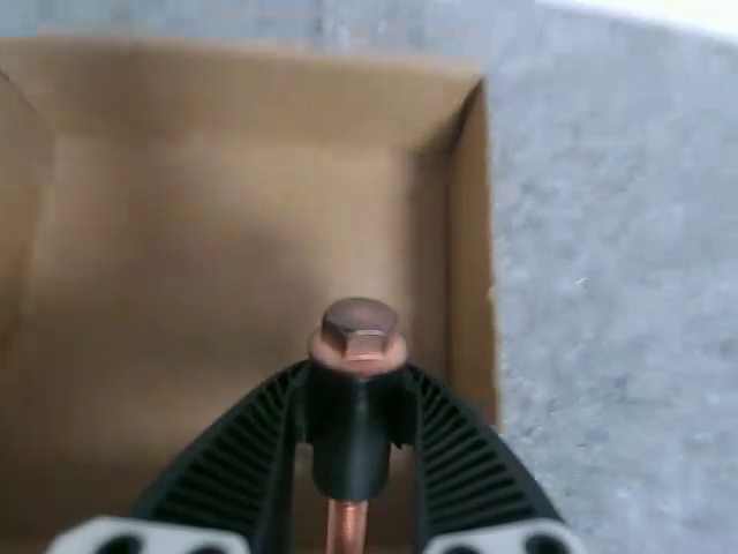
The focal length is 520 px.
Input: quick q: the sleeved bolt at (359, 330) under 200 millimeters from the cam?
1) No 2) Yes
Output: 2)
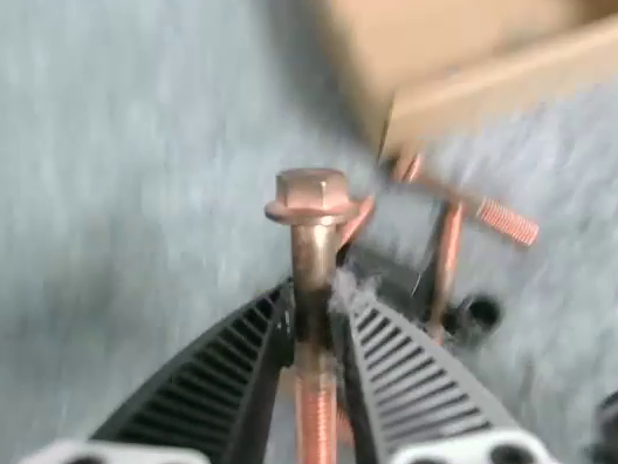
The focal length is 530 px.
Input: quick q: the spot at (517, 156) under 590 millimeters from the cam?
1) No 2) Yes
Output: 2)
